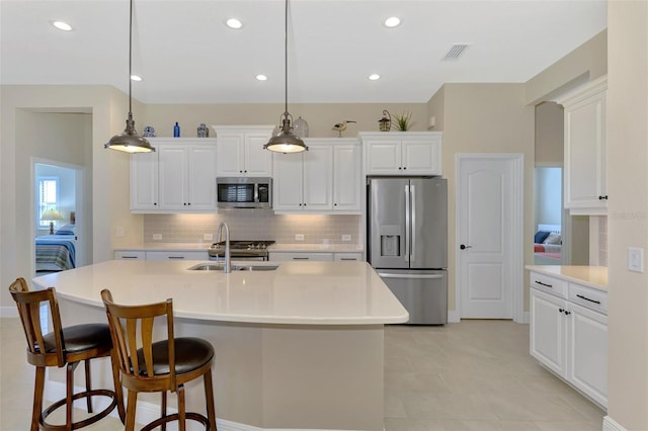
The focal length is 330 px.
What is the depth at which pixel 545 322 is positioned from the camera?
281 cm

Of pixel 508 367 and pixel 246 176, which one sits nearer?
pixel 508 367

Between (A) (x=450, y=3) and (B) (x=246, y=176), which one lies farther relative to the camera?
(B) (x=246, y=176)

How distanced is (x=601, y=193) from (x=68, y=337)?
374 centimetres

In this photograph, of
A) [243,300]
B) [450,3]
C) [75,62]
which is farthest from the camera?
[75,62]

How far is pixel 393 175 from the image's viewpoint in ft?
14.5

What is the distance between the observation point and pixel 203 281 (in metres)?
2.17

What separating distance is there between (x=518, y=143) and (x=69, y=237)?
8.65m

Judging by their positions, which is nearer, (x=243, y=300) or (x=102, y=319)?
(x=243, y=300)

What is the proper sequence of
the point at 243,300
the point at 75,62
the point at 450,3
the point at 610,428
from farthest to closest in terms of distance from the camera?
the point at 75,62, the point at 450,3, the point at 610,428, the point at 243,300

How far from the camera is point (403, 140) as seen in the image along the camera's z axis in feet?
14.3

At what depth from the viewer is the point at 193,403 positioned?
2.05 meters

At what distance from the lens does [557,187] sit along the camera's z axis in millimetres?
6852

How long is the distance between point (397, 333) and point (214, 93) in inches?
156

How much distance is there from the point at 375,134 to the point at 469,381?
297 cm

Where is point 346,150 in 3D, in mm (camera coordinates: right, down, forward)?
(312, -895, 4559)

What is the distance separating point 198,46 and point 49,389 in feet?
10.6

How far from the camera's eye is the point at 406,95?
465 cm

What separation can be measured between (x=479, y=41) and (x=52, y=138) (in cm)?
574

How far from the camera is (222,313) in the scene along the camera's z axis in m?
1.52

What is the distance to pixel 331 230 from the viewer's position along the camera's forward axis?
4.92 m

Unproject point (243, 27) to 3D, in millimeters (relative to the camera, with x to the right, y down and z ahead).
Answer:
(-727, -1695, 3004)

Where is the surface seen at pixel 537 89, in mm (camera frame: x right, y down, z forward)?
(2559, -1514, 3996)
